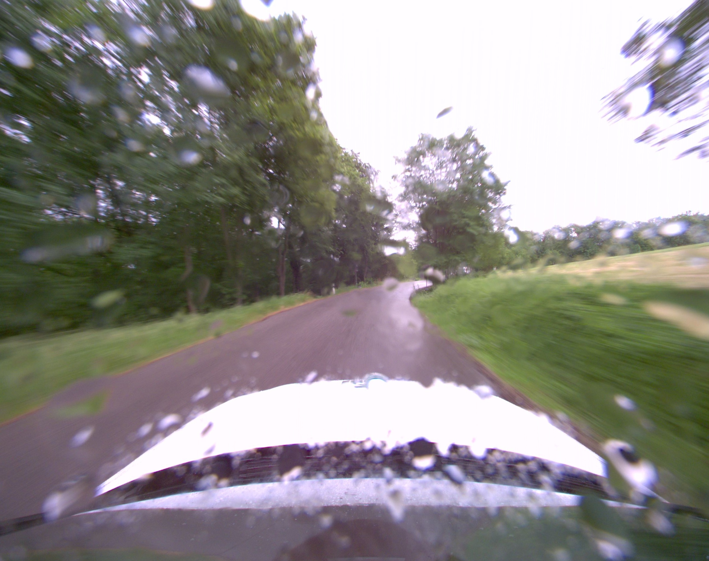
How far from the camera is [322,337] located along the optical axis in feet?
22.5

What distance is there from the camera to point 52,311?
9232 millimetres

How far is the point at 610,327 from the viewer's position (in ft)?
13.7

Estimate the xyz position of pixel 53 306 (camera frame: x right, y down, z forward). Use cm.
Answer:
(-970, 87, 841)

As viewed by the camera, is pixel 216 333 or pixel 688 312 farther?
pixel 216 333

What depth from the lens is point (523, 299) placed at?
680 cm

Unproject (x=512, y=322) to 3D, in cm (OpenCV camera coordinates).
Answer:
(367, 104, 638)

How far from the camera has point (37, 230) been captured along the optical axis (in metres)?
6.08

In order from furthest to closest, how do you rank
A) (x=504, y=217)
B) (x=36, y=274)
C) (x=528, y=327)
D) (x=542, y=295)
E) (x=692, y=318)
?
(x=504, y=217), (x=36, y=274), (x=542, y=295), (x=528, y=327), (x=692, y=318)

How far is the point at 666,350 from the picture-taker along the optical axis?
344cm

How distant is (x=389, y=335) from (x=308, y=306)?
765 centimetres

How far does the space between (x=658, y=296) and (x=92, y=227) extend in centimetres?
3472

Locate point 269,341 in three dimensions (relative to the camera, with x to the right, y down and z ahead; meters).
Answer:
(-2.16, 1.49, 6.37)

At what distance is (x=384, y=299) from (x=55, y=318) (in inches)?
599

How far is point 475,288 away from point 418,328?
3.71 m

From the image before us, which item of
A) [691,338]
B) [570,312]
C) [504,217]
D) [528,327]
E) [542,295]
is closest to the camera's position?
[691,338]

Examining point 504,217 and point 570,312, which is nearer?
point 570,312

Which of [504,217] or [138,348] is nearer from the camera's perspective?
[138,348]

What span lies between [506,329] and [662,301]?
8.79 feet

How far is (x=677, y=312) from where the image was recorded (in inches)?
163

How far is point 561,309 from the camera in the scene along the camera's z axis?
5243mm

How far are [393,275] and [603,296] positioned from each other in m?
48.2

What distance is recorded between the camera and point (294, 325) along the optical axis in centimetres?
852
